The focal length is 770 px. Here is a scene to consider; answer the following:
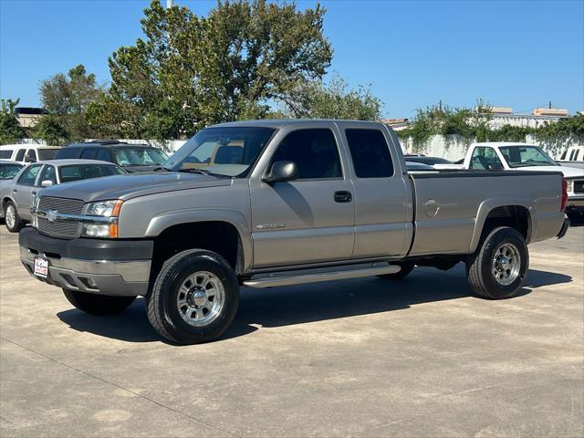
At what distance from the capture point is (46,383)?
587 cm

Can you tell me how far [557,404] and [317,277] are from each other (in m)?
2.79

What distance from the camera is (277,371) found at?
618 centimetres

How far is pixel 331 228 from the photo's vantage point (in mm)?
7730

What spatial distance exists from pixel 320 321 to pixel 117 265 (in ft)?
7.86

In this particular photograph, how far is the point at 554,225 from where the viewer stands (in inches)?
382

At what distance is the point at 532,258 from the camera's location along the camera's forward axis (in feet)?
42.1

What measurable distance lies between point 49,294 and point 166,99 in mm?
33510

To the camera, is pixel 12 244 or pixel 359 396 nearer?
pixel 359 396

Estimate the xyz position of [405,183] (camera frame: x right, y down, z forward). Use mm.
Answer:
(1213, -375, 8266)

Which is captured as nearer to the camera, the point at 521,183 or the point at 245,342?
the point at 245,342

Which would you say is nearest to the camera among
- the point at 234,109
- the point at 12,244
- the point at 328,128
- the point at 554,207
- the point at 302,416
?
the point at 302,416

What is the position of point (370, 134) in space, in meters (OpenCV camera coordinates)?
(0.84, -0.91, 8.37)

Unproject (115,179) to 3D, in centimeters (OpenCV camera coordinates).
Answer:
(-167, -38, 734)

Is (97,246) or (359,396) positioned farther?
(97,246)

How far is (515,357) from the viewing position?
21.9 feet

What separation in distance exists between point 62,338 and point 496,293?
4958 millimetres

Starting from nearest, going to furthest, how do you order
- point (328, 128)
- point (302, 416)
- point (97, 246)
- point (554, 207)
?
1. point (302, 416)
2. point (97, 246)
3. point (328, 128)
4. point (554, 207)

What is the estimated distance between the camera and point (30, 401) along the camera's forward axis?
5.45 m

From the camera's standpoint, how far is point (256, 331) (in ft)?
24.8

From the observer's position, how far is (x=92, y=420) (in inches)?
200

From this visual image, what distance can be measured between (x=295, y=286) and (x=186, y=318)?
3.25 m

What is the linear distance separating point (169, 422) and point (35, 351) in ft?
7.54
